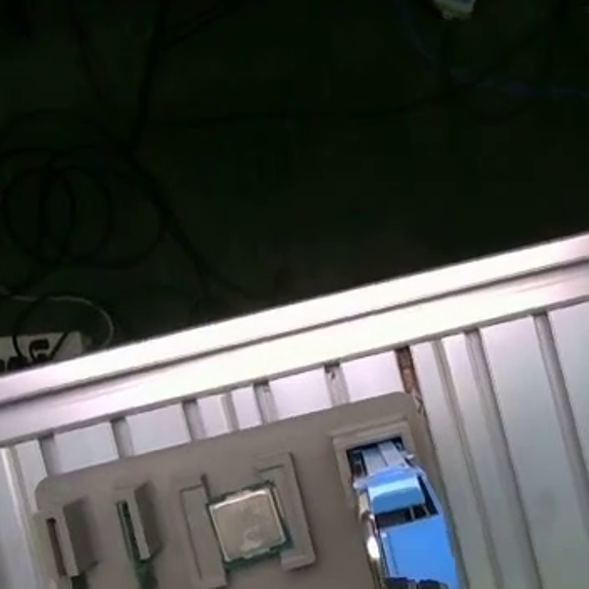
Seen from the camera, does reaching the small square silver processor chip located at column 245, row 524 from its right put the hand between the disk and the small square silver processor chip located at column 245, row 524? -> yes
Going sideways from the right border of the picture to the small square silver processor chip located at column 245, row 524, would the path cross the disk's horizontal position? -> yes
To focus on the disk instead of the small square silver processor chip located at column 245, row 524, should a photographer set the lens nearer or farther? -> nearer
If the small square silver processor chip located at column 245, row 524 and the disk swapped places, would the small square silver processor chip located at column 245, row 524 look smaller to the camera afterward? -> no
